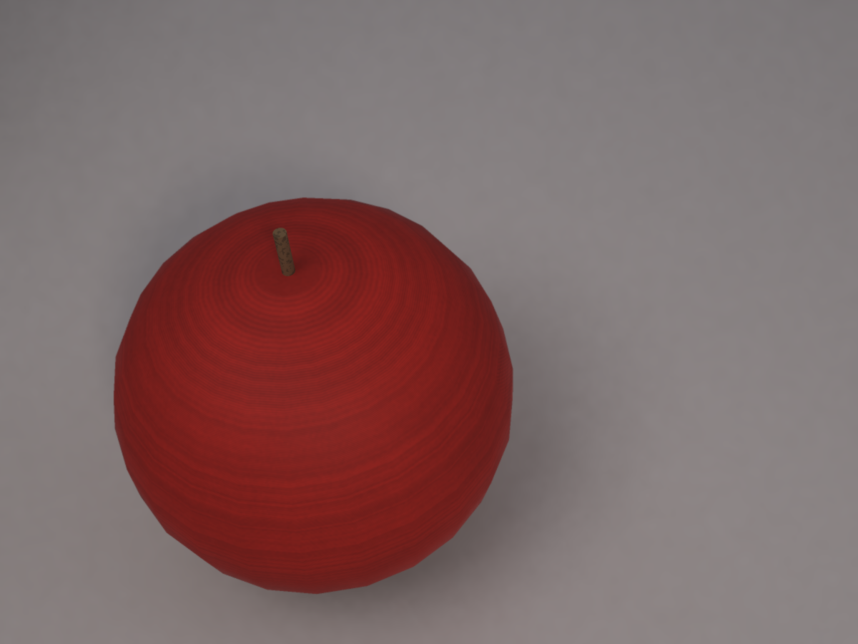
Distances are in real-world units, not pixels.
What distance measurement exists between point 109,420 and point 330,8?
0.584 ft

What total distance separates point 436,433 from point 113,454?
10.8 centimetres

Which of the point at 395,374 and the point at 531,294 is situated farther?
the point at 531,294

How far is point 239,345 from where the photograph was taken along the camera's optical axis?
196 millimetres

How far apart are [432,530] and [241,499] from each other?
1.51 inches

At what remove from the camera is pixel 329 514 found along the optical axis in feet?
0.647

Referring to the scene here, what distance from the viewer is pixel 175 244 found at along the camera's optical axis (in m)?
0.317

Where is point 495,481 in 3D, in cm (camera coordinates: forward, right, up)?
(26.1, 1.6, -3.8)

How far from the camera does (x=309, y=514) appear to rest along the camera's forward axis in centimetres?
19.7

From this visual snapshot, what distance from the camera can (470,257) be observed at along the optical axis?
307 millimetres

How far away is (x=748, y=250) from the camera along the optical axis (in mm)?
303

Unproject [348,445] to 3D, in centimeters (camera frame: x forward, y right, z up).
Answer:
(19.4, -1.4, -2.2)

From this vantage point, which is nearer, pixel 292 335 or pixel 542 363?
pixel 292 335

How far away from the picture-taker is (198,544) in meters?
0.210

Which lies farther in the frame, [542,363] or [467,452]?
[542,363]

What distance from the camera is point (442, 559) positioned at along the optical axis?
0.817ft

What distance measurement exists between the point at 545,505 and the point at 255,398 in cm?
9.0

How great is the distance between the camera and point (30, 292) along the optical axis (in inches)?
12.13

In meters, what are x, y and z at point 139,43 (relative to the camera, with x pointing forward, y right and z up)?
(0.379, -0.100, 0.096)

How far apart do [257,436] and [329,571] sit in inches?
1.30

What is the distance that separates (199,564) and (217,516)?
5.7cm
